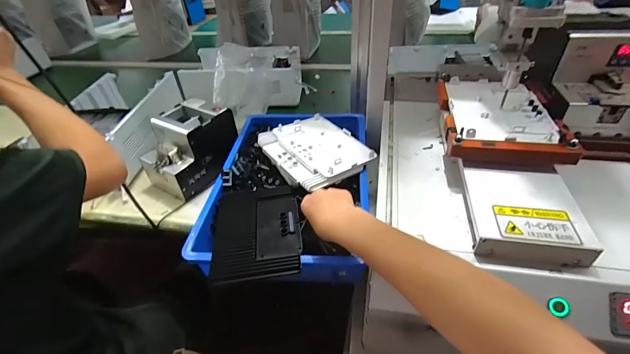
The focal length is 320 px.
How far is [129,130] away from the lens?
0.72m

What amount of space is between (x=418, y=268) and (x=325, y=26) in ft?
6.58

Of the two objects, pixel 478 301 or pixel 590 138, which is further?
pixel 590 138

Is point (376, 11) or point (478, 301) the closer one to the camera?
point (478, 301)

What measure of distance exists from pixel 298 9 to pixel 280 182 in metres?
0.82

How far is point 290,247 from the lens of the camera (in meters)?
0.48

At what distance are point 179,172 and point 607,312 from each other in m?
0.67

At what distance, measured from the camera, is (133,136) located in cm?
73.5

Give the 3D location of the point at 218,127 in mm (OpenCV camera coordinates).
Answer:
(-208, -107, 696)

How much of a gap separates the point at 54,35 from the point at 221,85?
1.25m

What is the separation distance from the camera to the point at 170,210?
675 mm

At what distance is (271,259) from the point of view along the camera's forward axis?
46.6 centimetres

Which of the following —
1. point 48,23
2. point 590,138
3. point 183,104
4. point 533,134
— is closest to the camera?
point 533,134

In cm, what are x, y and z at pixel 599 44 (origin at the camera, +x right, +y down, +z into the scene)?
(41.3, -19.2, 46.7)

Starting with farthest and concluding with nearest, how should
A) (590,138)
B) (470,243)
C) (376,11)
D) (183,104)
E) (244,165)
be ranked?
(183,104) > (244,165) > (376,11) > (590,138) > (470,243)

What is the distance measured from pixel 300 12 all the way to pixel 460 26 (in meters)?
0.83

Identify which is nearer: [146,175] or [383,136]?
[383,136]

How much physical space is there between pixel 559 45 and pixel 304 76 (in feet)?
2.43

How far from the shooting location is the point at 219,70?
2.577 ft

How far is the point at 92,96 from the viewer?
84.3 centimetres

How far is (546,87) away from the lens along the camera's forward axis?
0.53 meters

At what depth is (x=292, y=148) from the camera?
62.7cm

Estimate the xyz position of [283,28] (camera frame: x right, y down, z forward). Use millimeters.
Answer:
(-124, -588, 1276)
